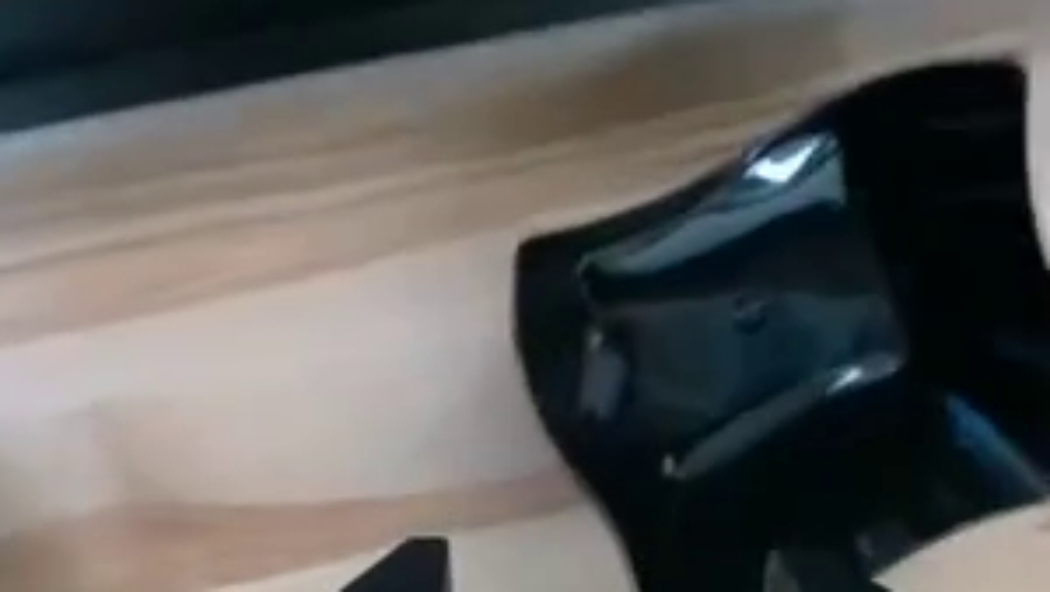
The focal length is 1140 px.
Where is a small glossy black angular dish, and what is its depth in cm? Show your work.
Position in the image: (803, 348)
Edges: (571, 468), (1042, 252)
Size in the image = √((1042 − 571)² + (468 − 252)²) = 518 px
True size ≈ 8.3 cm
Distance from the camera = focal length × true size / size in the image = 1140 × 8.3 / 518 = 18.3 cm
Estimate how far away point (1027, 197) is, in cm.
17.4
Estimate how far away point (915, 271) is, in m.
0.190
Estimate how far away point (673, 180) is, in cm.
19.5
